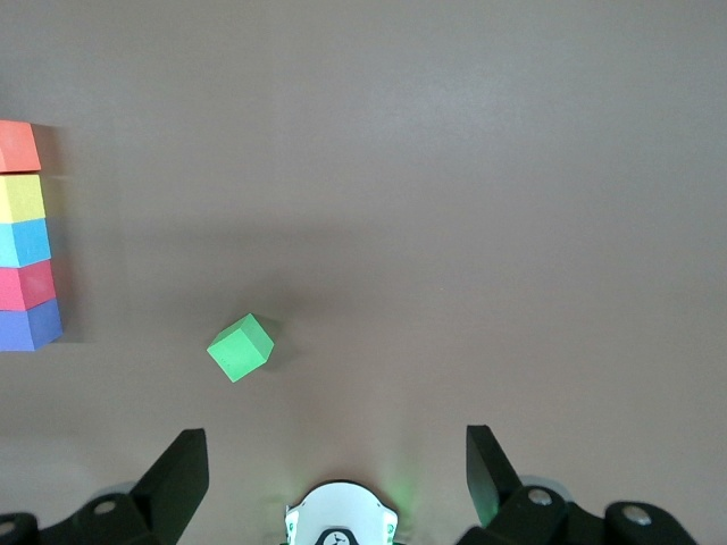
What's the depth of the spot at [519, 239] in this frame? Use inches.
It's 24.6 in away.
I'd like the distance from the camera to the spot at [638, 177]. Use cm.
It's about 60.2 cm away.
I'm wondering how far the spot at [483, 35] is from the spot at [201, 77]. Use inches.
It's about 14.5 in.
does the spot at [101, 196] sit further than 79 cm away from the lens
no
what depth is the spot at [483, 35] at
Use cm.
About 55.6 cm from the camera.
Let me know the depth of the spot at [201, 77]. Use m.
0.570 m, roughly.
